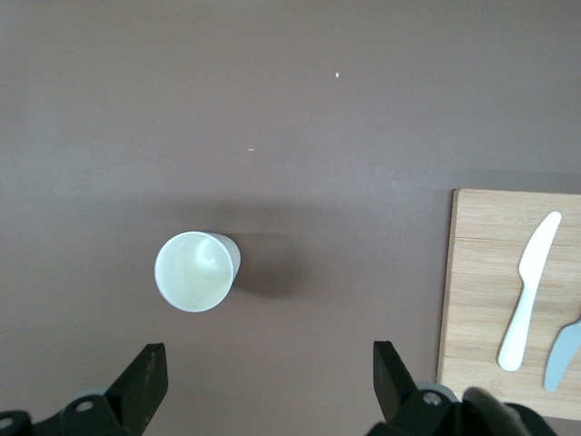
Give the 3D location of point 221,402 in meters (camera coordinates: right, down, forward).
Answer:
(-0.086, 0.221, 0.420)

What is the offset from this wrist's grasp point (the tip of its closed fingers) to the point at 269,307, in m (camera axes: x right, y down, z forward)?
(-0.017, 0.043, 0.246)

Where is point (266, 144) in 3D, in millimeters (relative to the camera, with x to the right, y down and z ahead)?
(-30, -85, 400)

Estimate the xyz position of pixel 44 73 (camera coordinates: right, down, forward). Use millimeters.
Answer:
(-298, -176, 419)

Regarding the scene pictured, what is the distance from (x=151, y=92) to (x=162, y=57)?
0.042 metres

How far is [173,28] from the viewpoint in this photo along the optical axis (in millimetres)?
402

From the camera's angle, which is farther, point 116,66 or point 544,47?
point 116,66

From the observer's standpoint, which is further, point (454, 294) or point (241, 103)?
point (241, 103)

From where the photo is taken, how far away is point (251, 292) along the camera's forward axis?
1.348 ft

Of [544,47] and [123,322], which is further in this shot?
[123,322]

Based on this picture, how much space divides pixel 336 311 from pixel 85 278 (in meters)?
0.307

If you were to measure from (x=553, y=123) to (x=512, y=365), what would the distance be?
0.261 m

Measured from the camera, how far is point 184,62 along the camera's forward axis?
40.3 cm

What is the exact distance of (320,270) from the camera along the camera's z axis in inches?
15.82

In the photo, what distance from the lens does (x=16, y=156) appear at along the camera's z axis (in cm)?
42.8

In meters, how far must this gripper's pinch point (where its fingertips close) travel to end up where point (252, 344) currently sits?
0.267

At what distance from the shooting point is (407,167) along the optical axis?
0.387 metres

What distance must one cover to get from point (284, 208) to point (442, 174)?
7.02 inches

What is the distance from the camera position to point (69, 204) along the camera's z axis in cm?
42.5

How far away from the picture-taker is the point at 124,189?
16.46 inches

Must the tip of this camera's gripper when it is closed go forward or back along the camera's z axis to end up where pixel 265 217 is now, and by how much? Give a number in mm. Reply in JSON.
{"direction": "forward", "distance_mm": 241}

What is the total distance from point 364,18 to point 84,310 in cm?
47.5

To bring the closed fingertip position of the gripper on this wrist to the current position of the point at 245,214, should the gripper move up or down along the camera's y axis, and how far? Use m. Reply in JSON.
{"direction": "up", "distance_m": 0.065}

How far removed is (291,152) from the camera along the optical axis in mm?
398

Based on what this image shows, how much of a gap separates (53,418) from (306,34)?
1.309ft
